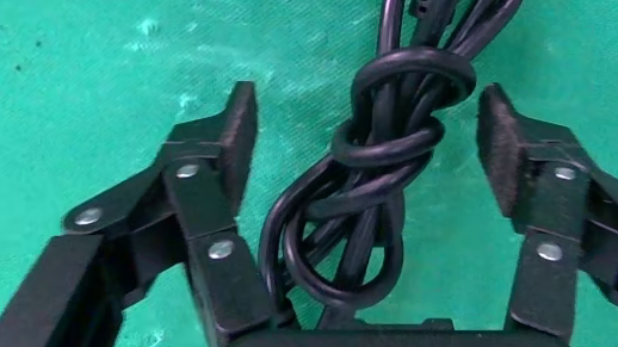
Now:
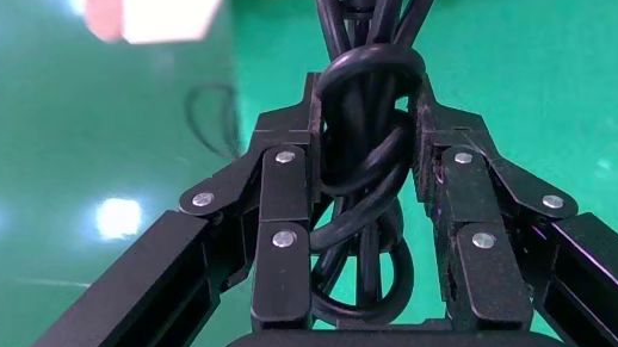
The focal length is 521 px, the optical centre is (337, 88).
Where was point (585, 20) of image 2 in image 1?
out of view
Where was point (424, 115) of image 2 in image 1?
on the gripper
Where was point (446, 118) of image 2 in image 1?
on the gripper
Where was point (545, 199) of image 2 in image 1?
on the gripper
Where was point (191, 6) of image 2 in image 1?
out of view
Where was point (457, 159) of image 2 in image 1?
on the gripper
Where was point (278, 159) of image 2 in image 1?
on the gripper
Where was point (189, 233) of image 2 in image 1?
on the gripper
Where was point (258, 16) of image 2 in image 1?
out of view
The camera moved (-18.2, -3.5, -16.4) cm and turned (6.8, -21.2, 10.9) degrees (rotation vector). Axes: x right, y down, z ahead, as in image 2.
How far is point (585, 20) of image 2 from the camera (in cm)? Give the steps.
In image 1: out of view, so can't triangulate
Depth ~ 36.3 cm
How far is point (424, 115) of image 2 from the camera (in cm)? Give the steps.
In image 1: it moves with the camera, so can't triangulate
Depth ~ 13.9 cm
